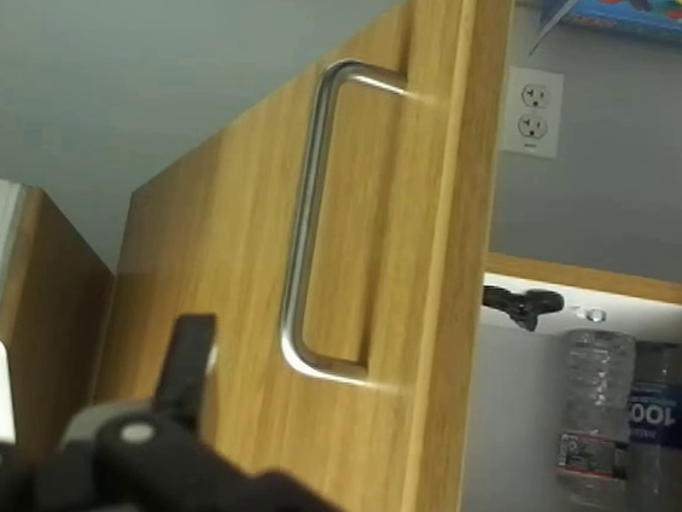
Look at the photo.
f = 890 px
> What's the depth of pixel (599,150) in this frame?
44.1 in.
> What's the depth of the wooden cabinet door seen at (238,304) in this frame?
16.5 in.
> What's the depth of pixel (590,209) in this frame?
43.5 in.
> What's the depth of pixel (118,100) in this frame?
42.6 in.
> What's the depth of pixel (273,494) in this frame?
3.8 in.
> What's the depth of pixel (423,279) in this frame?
10.8 in.
